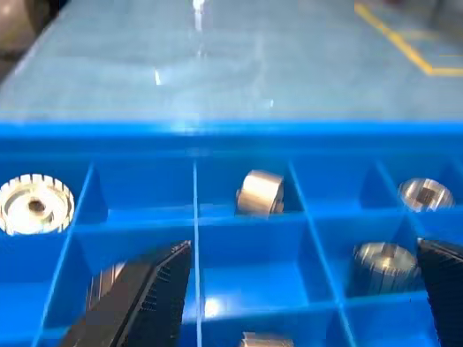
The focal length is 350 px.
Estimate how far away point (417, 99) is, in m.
0.406
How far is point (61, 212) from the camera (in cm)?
18.1
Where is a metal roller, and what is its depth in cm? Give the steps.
Position in the image: (261, 194)
Opposite edges: (237, 192), (283, 192)
Span in the image = 283 - 237 = 46 px
Real span ≈ 2.6 cm
Distance from the camera = focal length * real span / span in the image = 350 * 2.6 / 46 = 19.8 cm
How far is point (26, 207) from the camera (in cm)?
17.6
